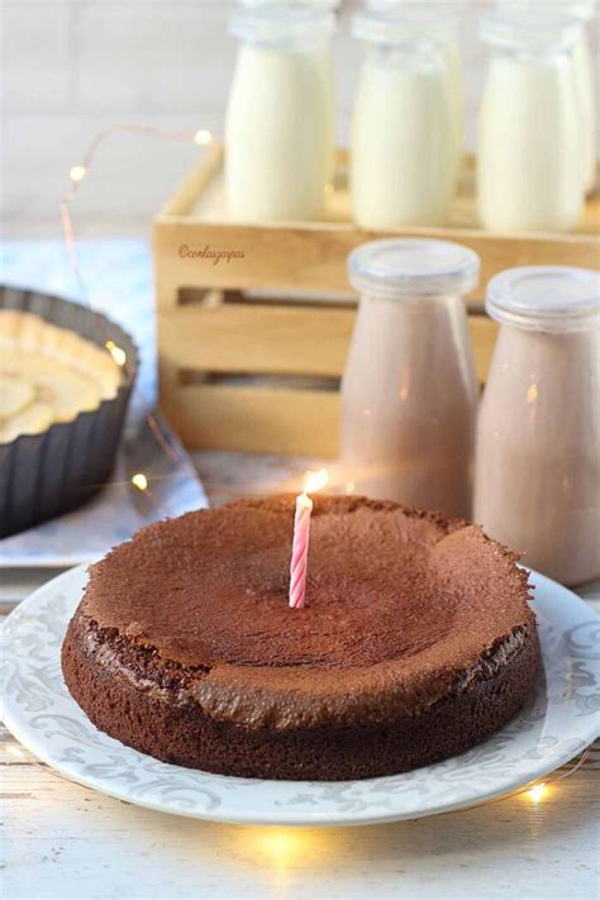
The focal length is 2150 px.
- the glass milk bottle located at column 412, row 376 span across: 0.06 meters
- the wooden slat located at column 333, row 250 / the bottle lid located at column 413, row 267 distance: 0.11 meters
- closer to viewer the bottle lid located at column 413, row 267 vs the round chocolate cake located at column 317, row 663: The round chocolate cake
- spatial distance the round chocolate cake located at column 317, row 663 to the glass milk bottle located at column 412, row 376: 0.22 meters
